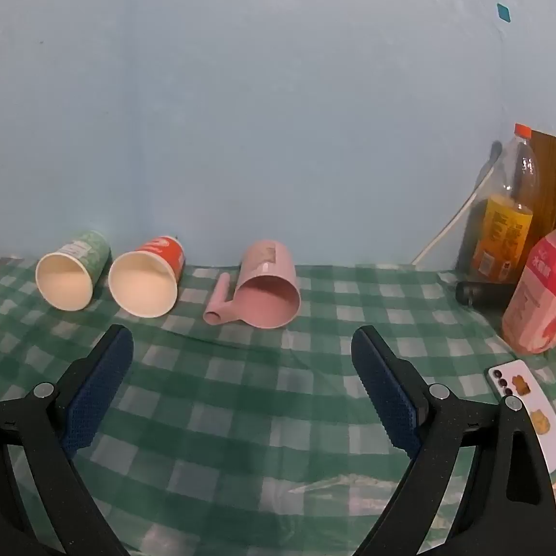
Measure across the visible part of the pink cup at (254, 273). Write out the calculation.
Actual span ≈ 10.2 cm
Opposite edges: (250, 325), (257, 242)
Span in the image = √((257 − 250)² + (325 − 242)²) = 83 px
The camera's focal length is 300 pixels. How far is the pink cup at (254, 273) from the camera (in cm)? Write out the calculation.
Depth = focal length × actual span / span in the image = 300 × 10.2 / 83 = 36.9 cm
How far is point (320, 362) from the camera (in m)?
0.285
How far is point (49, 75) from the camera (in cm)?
32.9
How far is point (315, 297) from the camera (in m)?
0.385
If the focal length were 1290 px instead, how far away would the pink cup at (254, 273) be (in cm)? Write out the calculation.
Depth = focal length × actual span / span in the image = 1290 × 10.2 / 83 = 158.5 cm
